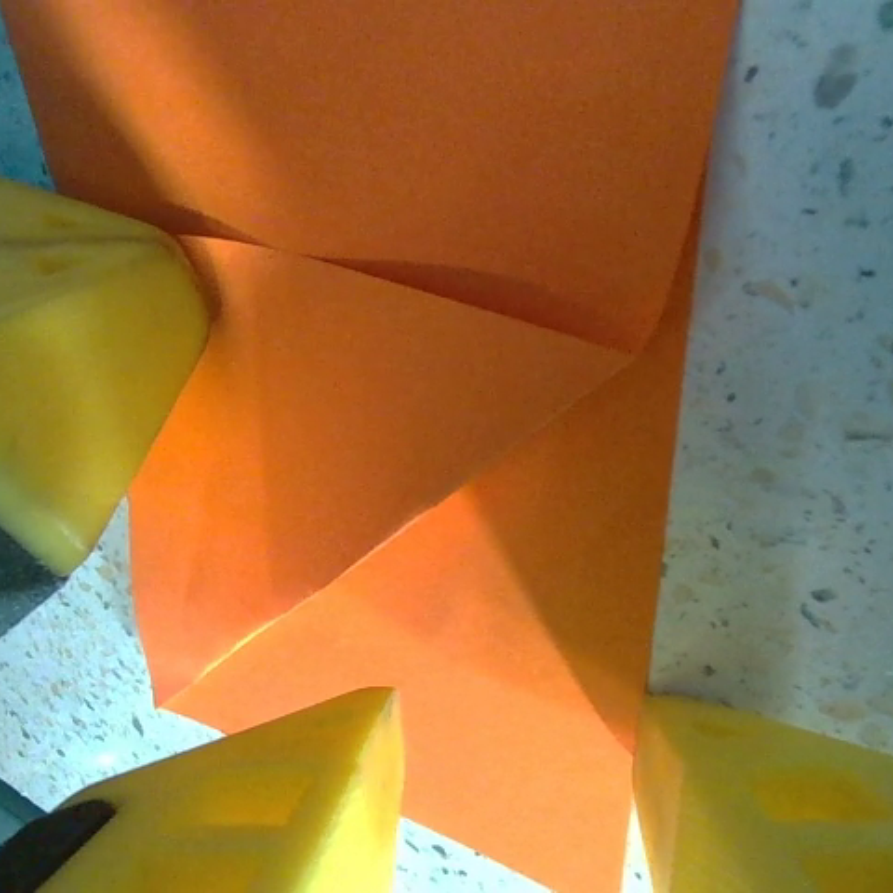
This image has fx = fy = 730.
How far should you strafe to line up with the paper at x=467, y=224 (millimeters)? Just the number. Positive means right.
-6

My camera shows the paper at x=467, y=224; should I move up or down in this frame to point straight at it?
up

The paper at x=467, y=224: how far in front of the fingers, along the direction the hand points (millimeters)? Just the number.
14

